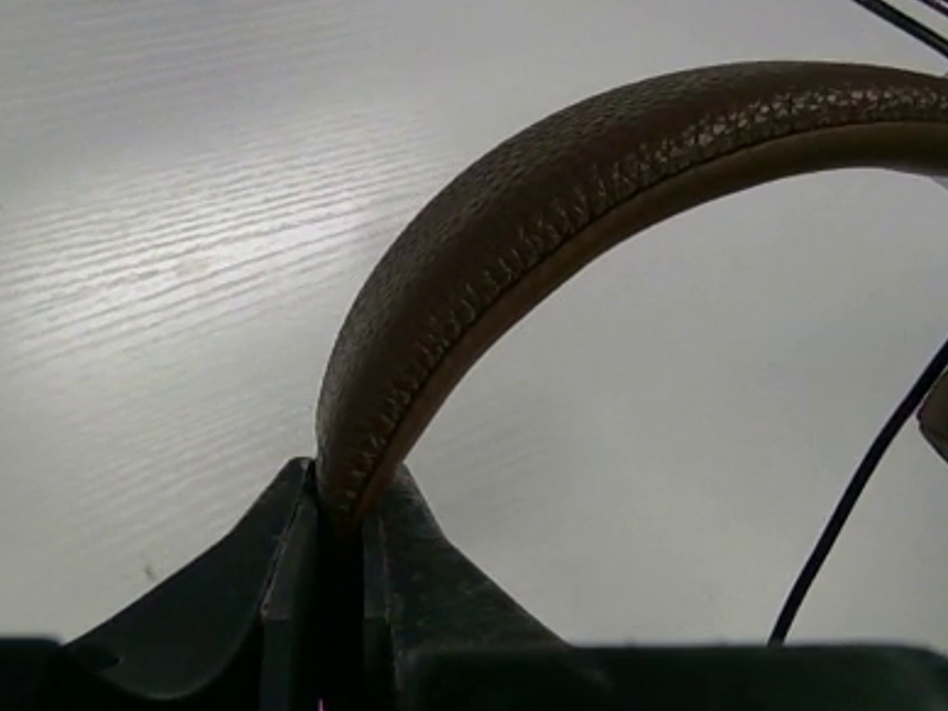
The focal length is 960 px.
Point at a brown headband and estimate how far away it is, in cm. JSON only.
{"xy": [651, 150], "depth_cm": 10.9}
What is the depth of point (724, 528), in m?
0.38
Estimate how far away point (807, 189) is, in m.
0.43
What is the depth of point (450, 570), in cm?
9.7
